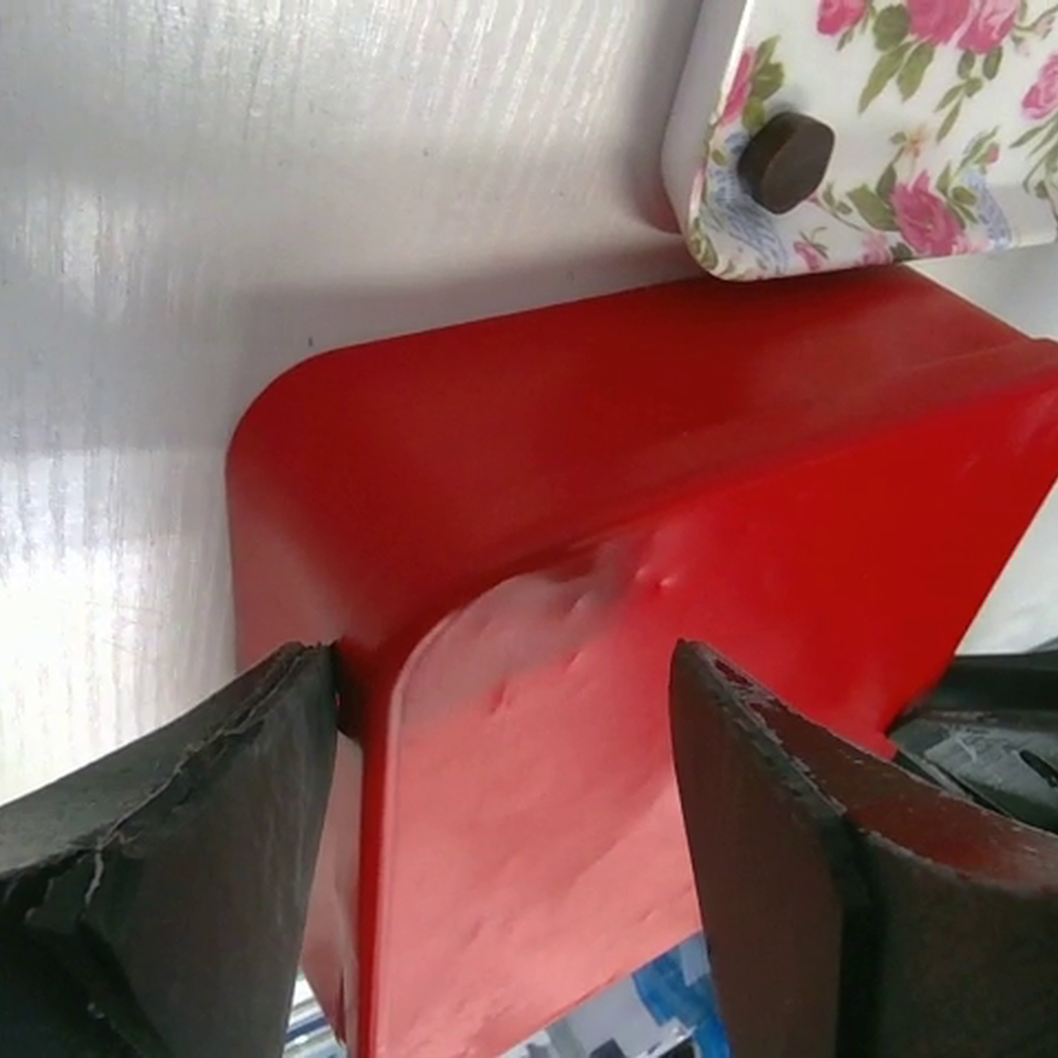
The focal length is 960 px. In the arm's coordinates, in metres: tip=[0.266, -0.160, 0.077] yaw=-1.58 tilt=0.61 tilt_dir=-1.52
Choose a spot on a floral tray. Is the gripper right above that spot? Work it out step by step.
Floral tray: at (1021, 122)
Where the gripper would land: (500, 657)
Gap right in the image ≈ 0.193 m
Gap up in the image ≈ 0.016 m
Image right, in the arm's axes = (cos(yaw), sin(yaw)) = (cos(-1.58), sin(-1.58)) = (-0.009, -1.000)
Image up, in the arm's axes = (-sin(yaw), cos(yaw)) = (1.000, -0.009)
Move = gap right × image right + gap up × image up = 0.193 × (-0.009, -1.000) + 0.016 × (1.000, -0.009) = (0.014, -0.193) m
Target = tip + move = (0.266, -0.160) + (0.014, -0.193) = (0.280, -0.353) m
Distance to move = √(0.014² + (-0.193)²) = 0.194 m
Lined up (within 0.02 m)? 0.194 ≥ 0.02, so no
